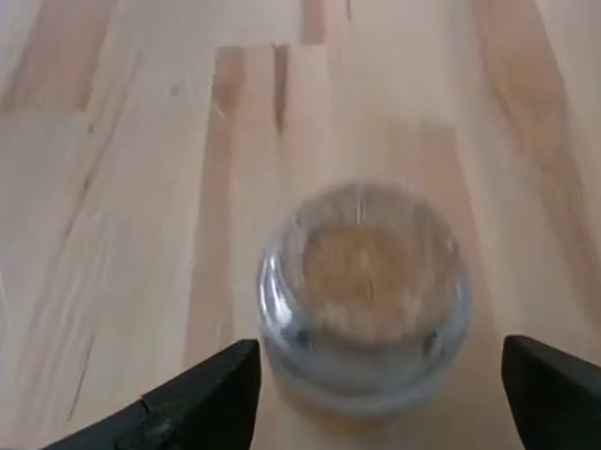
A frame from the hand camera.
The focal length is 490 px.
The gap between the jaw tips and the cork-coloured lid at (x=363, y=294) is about 3.3 cm.
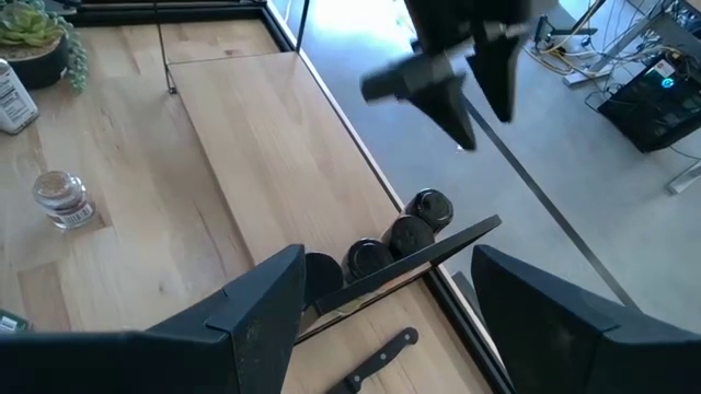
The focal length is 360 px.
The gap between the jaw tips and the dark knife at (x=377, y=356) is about 33.6 cm.
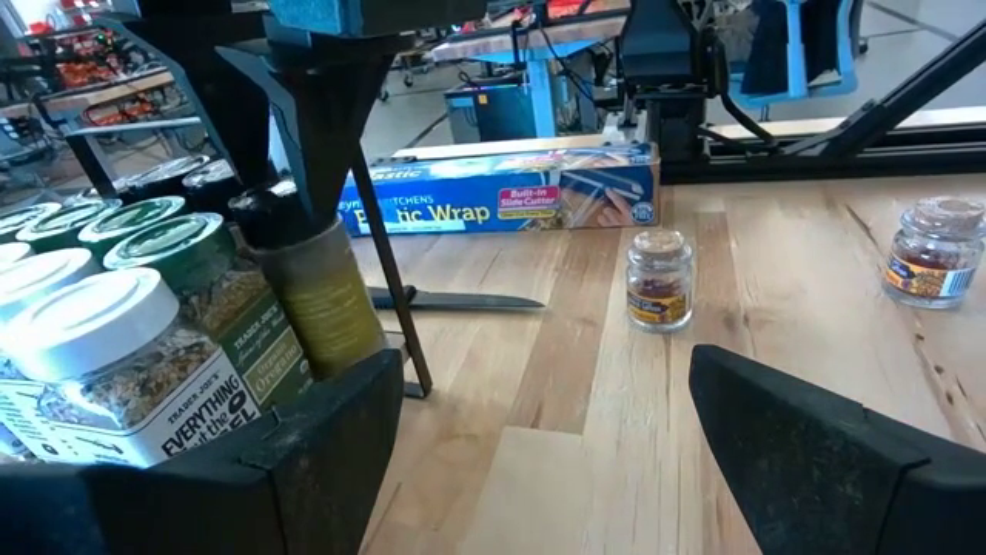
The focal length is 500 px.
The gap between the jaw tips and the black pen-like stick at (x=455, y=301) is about 28.6 cm.
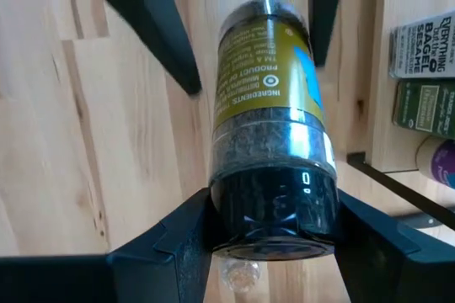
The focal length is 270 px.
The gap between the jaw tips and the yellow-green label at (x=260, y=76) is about 4.8 cm.
